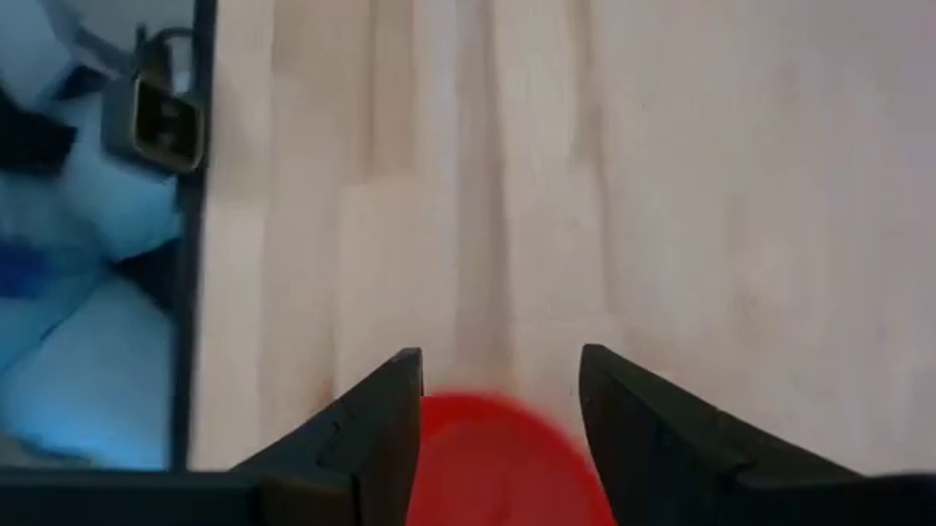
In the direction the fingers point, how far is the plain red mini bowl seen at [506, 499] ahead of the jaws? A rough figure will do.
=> I'd say 3 in.
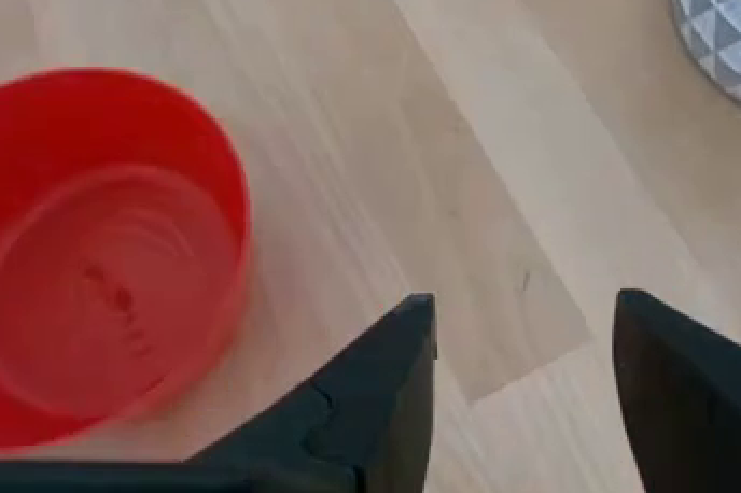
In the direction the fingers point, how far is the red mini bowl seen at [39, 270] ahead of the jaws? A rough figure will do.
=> I'd say 5 in.
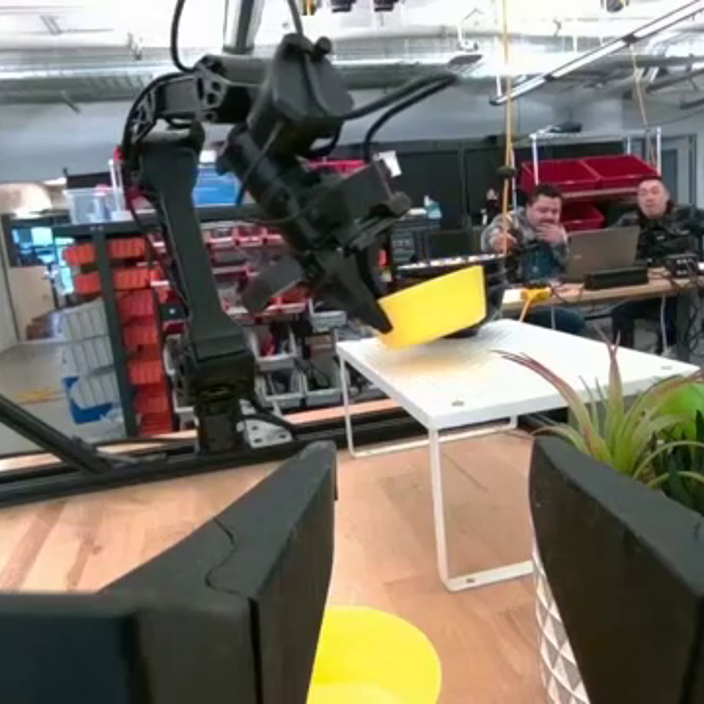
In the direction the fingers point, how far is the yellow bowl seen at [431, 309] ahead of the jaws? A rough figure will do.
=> I'd say 17 in.
